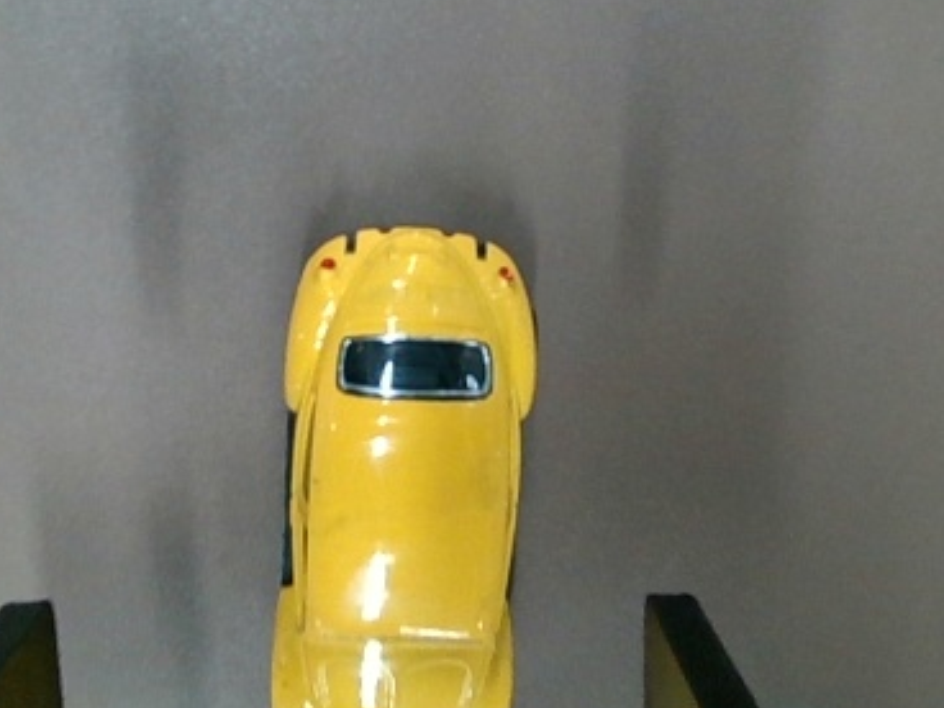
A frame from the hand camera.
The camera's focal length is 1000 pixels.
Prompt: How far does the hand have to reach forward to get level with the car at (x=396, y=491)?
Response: 18 mm

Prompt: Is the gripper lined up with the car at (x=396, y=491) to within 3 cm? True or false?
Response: true

